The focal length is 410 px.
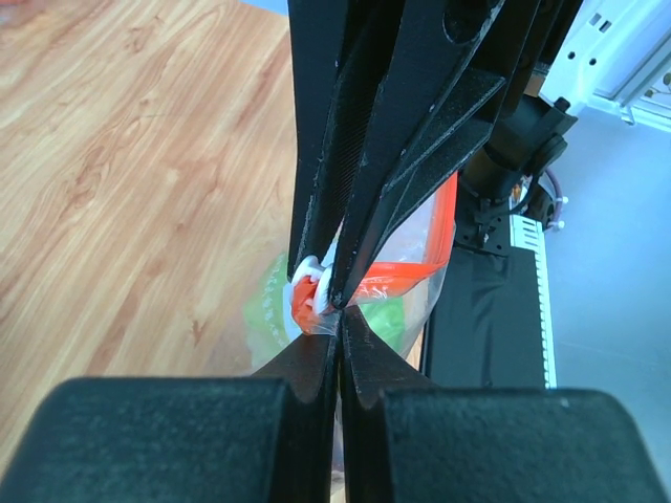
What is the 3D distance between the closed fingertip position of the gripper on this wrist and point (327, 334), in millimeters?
42

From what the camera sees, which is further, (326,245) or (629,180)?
(629,180)

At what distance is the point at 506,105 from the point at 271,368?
106 mm

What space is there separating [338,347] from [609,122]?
741 mm

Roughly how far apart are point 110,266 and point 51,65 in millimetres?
289

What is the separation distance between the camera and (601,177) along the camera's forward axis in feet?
1.886

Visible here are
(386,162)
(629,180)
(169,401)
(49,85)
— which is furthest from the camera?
(629,180)

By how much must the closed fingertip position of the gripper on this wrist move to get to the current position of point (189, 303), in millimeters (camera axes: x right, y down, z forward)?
(-137, 24, 220)

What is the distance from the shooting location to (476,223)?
1.546 ft

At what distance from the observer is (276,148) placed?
0.485 metres

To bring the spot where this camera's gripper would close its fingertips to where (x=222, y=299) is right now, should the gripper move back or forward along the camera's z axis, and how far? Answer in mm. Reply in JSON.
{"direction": "forward", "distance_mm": 228}

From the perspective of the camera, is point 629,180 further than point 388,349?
Yes

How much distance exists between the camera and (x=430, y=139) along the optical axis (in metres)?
0.105

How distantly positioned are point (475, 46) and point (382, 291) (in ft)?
0.267

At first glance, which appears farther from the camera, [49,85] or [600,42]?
[49,85]

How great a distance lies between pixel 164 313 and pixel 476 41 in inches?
13.76

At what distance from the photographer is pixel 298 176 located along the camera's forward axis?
105mm

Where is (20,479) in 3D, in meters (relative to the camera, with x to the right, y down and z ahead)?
(-0.023, 0.016, 0.029)

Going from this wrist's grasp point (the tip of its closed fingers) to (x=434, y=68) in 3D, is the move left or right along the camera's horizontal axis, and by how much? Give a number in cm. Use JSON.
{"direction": "right", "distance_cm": 1.9}

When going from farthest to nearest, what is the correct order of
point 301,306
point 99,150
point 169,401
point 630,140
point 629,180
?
1. point 630,140
2. point 629,180
3. point 99,150
4. point 301,306
5. point 169,401

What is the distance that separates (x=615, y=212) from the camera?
1.783ft

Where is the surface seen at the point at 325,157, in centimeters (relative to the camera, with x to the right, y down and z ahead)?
(-0.4, -2.4, 10.0)

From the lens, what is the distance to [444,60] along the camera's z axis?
0.260 ft

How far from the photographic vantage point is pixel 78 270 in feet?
1.190

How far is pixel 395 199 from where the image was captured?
0.357ft

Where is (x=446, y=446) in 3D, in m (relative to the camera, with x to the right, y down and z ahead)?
(0.008, 0.014, 0.030)

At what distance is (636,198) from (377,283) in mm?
594
